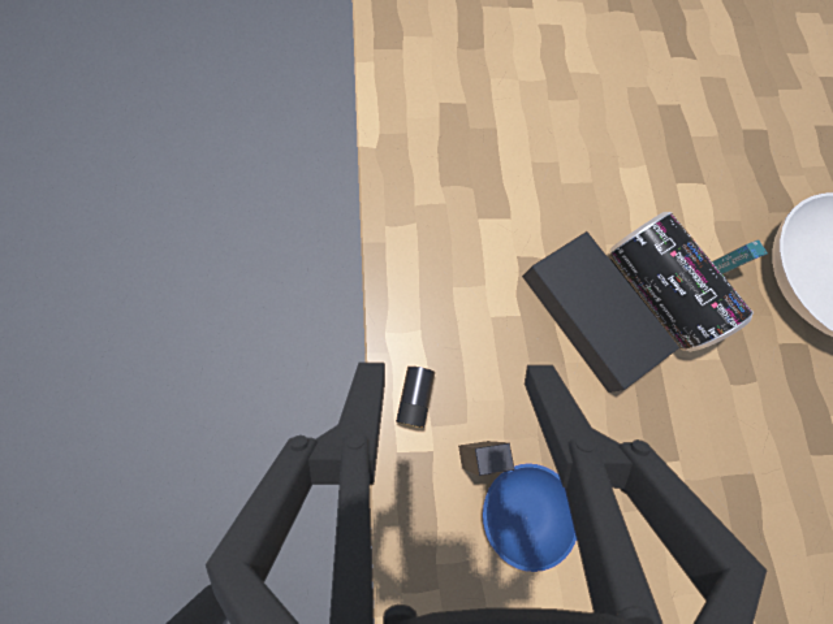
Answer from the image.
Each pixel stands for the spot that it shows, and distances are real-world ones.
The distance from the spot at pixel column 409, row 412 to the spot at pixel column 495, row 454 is 81 mm.
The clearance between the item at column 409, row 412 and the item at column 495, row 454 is 35 mm.
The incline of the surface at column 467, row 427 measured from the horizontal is 0 degrees.
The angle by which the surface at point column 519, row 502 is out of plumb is 90 degrees.
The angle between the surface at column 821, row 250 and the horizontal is 2 degrees.
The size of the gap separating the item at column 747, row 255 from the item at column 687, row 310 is 36 mm.
